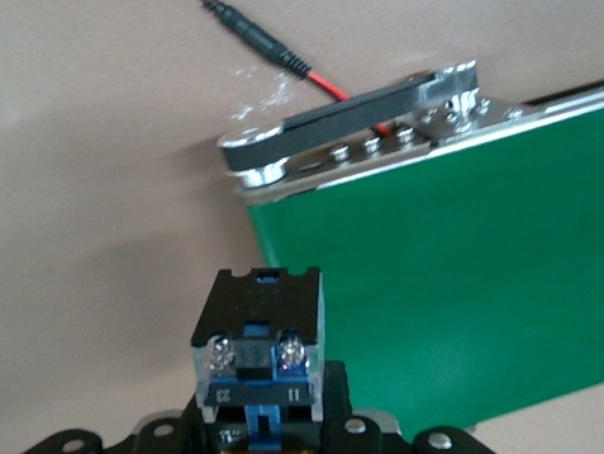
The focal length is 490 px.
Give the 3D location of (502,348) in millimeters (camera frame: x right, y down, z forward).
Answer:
(99, 60, 244)

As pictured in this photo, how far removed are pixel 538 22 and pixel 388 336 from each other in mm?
185

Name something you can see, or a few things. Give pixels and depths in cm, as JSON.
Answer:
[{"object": "dark-bodied button", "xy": [260, 337], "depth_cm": 11.0}]

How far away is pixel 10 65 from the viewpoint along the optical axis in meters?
0.23

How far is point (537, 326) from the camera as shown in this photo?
0.24m

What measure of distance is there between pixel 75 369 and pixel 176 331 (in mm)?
65

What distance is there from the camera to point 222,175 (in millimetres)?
265

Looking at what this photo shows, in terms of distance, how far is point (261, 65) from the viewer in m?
0.25

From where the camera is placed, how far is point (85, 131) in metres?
0.25

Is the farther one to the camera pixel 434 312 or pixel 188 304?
pixel 188 304

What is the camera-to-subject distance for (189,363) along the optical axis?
306 millimetres

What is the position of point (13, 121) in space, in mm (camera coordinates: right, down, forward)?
(-143, -53, 241)

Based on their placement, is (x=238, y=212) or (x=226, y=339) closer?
(x=226, y=339)

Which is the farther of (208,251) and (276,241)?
(208,251)

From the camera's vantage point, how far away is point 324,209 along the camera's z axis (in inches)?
8.14

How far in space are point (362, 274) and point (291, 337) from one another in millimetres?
112

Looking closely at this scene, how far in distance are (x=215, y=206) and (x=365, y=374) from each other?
0.387 ft

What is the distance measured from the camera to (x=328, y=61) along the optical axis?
25.0cm
